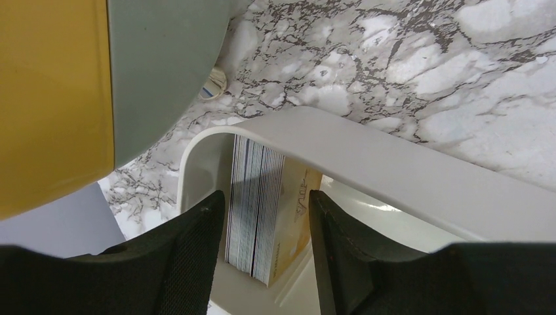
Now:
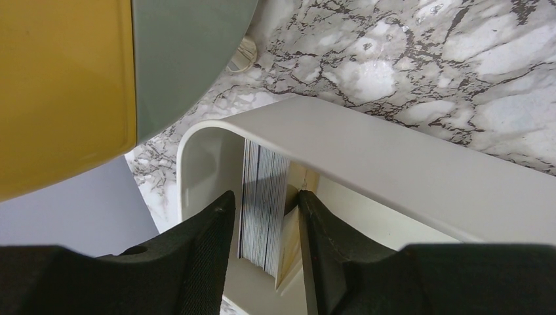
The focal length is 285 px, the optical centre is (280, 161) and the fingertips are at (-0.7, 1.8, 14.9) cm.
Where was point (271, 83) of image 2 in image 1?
[241, 108]
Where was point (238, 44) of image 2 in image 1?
[209, 72]
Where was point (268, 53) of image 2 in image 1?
[237, 81]
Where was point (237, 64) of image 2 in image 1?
[209, 91]
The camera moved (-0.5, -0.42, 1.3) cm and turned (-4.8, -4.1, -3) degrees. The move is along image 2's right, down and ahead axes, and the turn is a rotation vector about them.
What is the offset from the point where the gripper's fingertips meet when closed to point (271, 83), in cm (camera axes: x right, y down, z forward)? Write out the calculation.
In image 1: (241, 108)
Lens distortion: small
With the camera's turn undone = (241, 108) rotated by (4.8, 4.1, 3) degrees = (265, 82)
Disparity in x = 265 − 271 = -6 px, too small to triangulate
Estimated depth ≈ 18.6 cm
Right of the camera = (x − centre x) × depth / focal length = (271 − 280) × 18.6 / 285 = -0.6 cm
Down from the camera = (y − centre y) × depth / focal length = (83 − 161) × 18.6 / 285 = -5.1 cm
From the fingertips = (right, down, depth) − fingertips = (-0.6, -5.1, 18.6) − (-0.7, 1.8, 14.9) = (0.1, -6.9, 3.7) cm
Would the fingertips close on that exact spot? no
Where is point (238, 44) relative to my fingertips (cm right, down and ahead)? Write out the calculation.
In image 1: (209, 72)
Lens distortion: small
With the camera's turn undone = (209, 72) rotated by (4.8, 4.1, 3) degrees = (234, 43)
Disparity in x = 234 − 238 = -4 px, too small to triangulate
Estimated depth ≈ 14.4 cm
Right of the camera = (x − centre x) × depth / focal length = (238 − 280) × 14.4 / 285 = -2.1 cm
Down from the camera = (y − centre y) × depth / focal length = (44 − 161) × 14.4 / 285 = -5.9 cm
From the fingertips = (right, down, depth) − fingertips = (-2.1, -5.9, 14.4) − (-0.7, 1.8, 14.9) = (-1.4, -7.7, -0.5) cm
Would the fingertips close on that exact spot? no
